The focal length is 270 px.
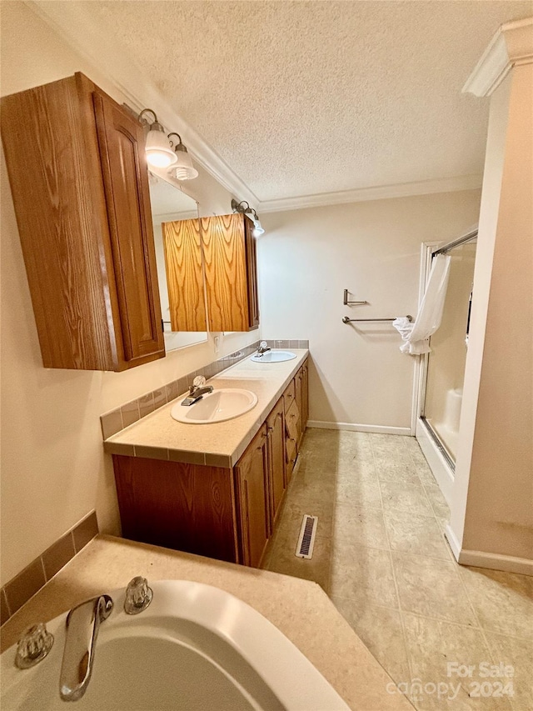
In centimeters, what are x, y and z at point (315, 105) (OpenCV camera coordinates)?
(25, -128, 136)

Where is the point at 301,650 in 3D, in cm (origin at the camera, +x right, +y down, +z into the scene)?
(9, 74, 67)

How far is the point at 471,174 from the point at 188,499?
3.08 metres

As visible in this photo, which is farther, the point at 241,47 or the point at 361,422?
the point at 361,422

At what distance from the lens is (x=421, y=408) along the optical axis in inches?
104

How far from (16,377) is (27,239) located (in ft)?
1.33

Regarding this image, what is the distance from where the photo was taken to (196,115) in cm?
143

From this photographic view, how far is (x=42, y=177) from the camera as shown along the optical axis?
0.75 m

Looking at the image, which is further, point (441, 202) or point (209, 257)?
point (441, 202)

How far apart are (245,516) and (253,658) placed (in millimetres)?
496

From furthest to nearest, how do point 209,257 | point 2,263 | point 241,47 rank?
point 209,257 > point 241,47 > point 2,263

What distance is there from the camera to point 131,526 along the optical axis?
1157mm

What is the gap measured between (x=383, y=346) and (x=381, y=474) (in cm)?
120

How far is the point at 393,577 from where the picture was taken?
4.57ft

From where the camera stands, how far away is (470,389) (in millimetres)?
1365

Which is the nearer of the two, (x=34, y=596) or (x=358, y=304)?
(x=34, y=596)

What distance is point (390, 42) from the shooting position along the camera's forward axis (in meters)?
1.06

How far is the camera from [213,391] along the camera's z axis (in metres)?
1.62

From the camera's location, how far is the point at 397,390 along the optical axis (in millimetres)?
2723

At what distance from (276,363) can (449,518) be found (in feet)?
5.19

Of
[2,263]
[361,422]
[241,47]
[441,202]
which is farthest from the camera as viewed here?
[361,422]

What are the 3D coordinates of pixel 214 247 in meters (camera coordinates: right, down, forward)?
(-0.36, -0.74, 1.82)

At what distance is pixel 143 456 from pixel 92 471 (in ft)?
0.64
